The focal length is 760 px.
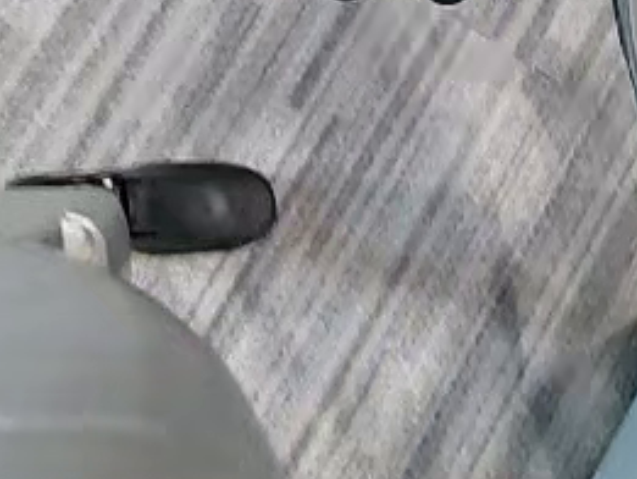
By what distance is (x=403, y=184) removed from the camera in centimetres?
60.2

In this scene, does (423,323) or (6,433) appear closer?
(6,433)

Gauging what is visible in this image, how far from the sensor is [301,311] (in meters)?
0.598

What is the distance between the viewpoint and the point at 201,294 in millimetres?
591

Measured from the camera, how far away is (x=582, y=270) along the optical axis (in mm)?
620

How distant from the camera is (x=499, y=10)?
0.605 m

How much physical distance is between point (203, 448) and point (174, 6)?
46.3cm

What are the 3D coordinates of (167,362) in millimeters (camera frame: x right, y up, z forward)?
(-38, -31, 206)

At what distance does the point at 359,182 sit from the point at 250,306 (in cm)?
12.6

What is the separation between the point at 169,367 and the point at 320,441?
0.417 m

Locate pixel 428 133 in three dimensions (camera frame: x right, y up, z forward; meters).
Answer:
(0.089, 0.085, 0.603)

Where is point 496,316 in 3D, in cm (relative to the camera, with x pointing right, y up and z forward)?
(14.5, -6.2, 61.3)

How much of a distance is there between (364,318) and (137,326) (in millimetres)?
397

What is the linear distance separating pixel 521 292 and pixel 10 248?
0.423 meters

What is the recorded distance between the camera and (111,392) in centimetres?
18.3

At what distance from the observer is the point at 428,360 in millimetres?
608

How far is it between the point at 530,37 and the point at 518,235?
0.545 ft

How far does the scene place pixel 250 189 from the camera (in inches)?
22.73

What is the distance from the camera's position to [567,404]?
24.49 inches

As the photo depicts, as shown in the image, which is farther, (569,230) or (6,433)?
(569,230)
